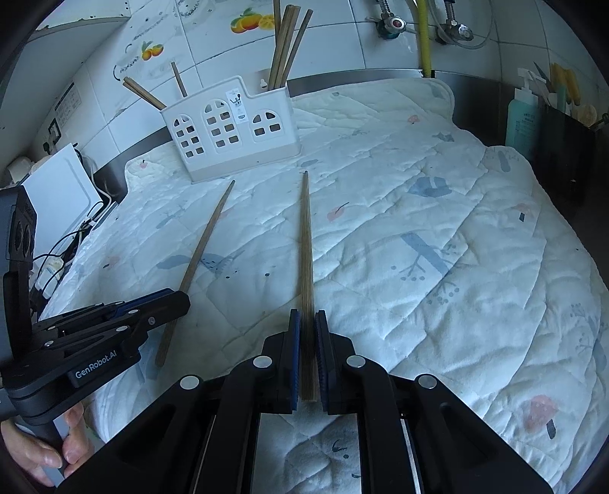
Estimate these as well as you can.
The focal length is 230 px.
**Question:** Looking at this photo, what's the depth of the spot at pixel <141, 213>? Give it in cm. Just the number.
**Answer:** 33.3

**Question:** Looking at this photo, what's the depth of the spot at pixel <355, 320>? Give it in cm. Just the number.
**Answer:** 12.3

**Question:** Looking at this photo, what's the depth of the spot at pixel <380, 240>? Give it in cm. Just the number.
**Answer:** 16.1

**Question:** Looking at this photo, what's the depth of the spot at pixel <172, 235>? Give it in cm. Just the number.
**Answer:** 24.3

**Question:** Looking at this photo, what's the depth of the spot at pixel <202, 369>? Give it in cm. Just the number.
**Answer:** 12.0

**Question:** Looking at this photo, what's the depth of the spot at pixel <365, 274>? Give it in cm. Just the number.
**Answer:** 14.3

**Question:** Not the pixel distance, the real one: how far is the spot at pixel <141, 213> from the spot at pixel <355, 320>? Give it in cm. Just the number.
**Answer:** 39.3

